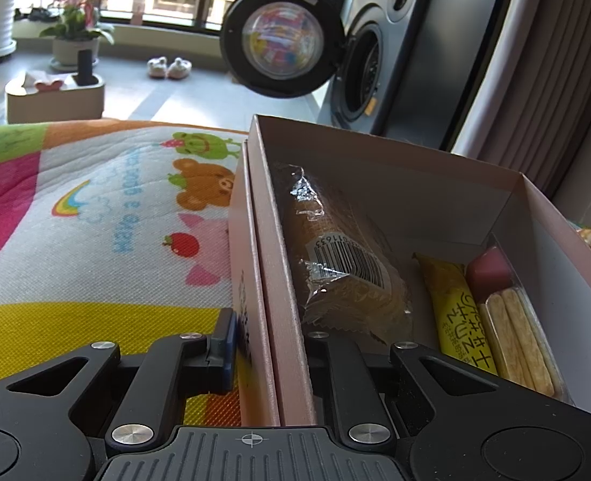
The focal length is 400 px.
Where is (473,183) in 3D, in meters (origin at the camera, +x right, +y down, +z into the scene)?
(0.117, -0.035, 0.243)

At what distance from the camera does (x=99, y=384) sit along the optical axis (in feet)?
0.234

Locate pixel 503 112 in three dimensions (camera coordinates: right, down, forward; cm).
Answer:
(42.5, -24.8, 70.3)

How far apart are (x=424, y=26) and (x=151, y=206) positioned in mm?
1038

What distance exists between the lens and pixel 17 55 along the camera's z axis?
1.740 metres

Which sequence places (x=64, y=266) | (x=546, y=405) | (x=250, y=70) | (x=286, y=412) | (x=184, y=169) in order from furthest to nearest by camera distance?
(x=250, y=70) → (x=184, y=169) → (x=64, y=266) → (x=286, y=412) → (x=546, y=405)

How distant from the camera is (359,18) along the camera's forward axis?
138.5cm

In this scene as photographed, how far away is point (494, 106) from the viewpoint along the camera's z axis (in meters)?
0.696

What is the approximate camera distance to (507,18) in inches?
23.89

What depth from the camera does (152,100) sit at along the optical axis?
166.0 cm

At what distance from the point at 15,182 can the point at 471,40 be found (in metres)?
0.887

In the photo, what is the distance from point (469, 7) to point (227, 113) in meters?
1.229

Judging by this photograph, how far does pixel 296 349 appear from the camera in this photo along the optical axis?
0.090 metres

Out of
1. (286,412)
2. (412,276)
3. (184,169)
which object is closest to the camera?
(286,412)

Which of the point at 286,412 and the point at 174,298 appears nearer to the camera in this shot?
the point at 286,412

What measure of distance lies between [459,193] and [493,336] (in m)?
0.101

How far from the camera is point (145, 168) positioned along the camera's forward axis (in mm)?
256

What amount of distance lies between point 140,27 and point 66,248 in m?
2.353

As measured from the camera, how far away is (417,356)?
0.291 ft

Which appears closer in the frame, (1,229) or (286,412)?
(286,412)

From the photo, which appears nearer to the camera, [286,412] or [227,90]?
[286,412]

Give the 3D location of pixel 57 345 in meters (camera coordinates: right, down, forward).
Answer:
(-0.094, 0.044, 0.137)

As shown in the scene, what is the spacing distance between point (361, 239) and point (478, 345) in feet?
0.268
